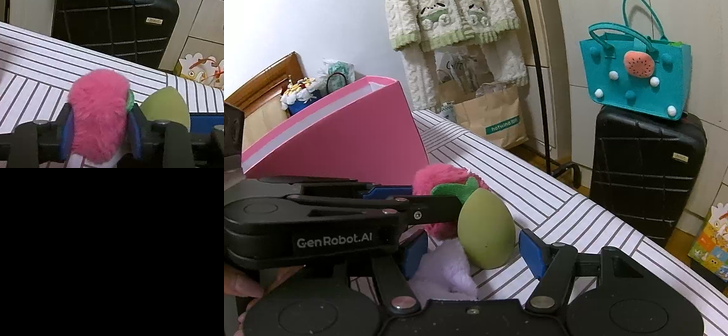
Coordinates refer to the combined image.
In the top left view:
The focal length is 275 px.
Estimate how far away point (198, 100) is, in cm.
23.5
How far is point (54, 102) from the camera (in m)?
0.200
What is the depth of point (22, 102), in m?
0.192
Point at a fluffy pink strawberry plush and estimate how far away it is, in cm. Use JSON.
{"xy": [98, 113], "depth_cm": 13.5}
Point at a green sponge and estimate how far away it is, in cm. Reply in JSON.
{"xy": [168, 110], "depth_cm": 15.2}
